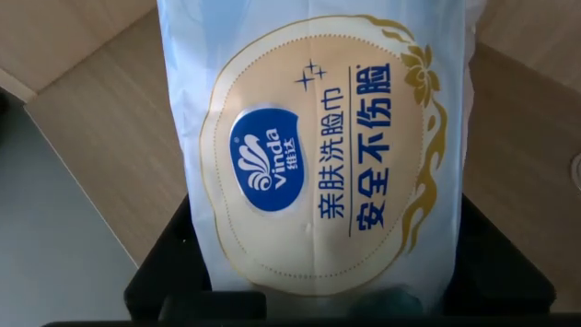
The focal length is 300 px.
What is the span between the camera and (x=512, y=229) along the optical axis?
0.313 meters

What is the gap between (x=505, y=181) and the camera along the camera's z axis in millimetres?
335

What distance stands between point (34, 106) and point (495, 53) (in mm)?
640

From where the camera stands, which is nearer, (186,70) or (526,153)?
(186,70)

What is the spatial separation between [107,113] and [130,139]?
60 mm

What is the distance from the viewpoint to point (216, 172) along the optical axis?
0.234 ft

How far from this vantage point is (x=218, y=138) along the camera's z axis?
70mm

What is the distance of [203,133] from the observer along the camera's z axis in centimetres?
7.2

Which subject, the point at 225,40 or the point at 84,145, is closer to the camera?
the point at 225,40

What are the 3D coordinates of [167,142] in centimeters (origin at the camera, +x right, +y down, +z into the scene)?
(-15.6, -2.7, 38.0)

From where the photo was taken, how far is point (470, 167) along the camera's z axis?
34.7 cm

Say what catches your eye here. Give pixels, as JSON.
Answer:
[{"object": "pack", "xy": [327, 155]}]

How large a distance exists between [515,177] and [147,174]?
0.427m

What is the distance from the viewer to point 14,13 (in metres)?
0.357

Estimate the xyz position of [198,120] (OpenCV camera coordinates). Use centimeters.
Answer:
(-2.2, -1.0, 7.2)

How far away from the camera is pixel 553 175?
0.332 m

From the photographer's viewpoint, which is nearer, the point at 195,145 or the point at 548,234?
the point at 195,145

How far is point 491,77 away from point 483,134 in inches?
3.22
